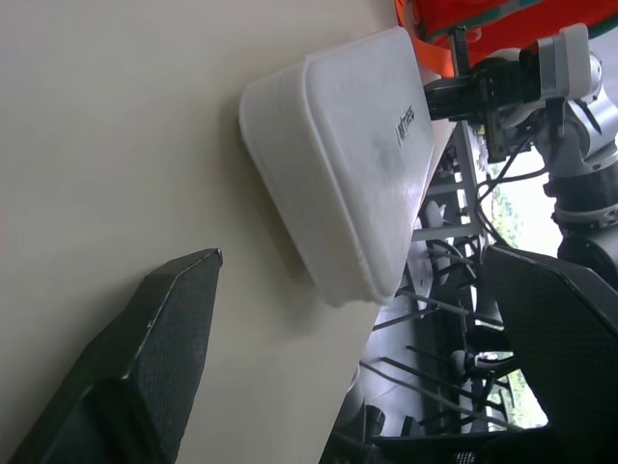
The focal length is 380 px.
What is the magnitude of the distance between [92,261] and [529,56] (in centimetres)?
31.8

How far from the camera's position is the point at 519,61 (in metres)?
0.288

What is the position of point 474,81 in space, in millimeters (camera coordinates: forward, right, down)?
(307, 135, -123)

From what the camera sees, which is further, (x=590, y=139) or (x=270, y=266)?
(x=590, y=139)

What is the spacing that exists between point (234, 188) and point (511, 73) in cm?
27.2

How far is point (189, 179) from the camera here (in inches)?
4.06

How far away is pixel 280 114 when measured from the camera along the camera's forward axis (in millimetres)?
102

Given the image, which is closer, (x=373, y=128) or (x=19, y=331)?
(x=19, y=331)

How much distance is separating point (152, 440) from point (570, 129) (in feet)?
1.302

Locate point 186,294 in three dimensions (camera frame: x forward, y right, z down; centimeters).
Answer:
(7.6, -2.4, 1.2)

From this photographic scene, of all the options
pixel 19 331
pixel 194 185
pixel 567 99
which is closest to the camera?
pixel 19 331

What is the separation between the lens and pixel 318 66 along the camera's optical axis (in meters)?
0.103

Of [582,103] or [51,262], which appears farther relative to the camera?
[582,103]

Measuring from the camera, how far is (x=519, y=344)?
0.274 ft

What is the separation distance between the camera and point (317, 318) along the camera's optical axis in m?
0.149

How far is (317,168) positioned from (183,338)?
5.7cm

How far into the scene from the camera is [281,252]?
0.134 m

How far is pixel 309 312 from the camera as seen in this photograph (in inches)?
5.71

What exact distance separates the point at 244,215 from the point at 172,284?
0.052 metres

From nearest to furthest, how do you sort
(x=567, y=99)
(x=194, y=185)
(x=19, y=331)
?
1. (x=19, y=331)
2. (x=194, y=185)
3. (x=567, y=99)

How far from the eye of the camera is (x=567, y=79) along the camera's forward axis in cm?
26.6

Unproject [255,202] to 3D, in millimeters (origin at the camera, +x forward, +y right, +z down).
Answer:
(125, -17, -10)

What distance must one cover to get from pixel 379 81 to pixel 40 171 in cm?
12.7
